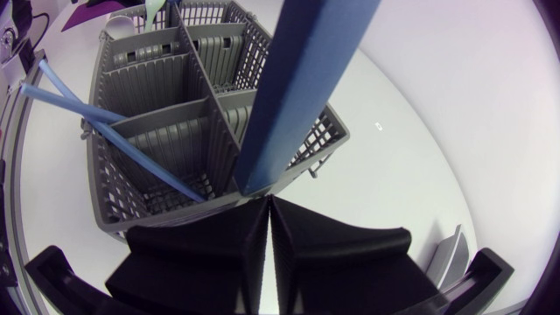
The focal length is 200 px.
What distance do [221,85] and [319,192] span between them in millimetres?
178

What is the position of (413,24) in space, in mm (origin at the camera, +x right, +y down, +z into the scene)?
(421, -365, 394)

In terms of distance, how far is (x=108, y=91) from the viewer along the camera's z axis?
0.12 metres

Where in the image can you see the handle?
(306,78)

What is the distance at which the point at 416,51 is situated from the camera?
42.6 centimetres

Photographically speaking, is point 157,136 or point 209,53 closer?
point 157,136

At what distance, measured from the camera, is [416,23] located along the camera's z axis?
0.38 meters

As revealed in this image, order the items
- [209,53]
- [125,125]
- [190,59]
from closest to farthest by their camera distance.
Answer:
[125,125]
[190,59]
[209,53]

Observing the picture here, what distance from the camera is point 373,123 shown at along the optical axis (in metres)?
0.35

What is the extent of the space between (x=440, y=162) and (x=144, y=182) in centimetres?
63.0

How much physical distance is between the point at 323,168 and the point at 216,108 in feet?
0.60

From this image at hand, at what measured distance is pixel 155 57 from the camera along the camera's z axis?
15.6 centimetres

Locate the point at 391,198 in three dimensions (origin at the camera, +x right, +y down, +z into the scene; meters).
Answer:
(0.193, 0.082, 0.272)

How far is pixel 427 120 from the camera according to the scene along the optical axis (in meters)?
0.47

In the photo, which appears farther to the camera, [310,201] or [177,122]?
[310,201]

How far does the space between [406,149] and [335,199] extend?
249 mm

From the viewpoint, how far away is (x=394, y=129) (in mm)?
376

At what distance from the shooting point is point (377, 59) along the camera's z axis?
548 mm
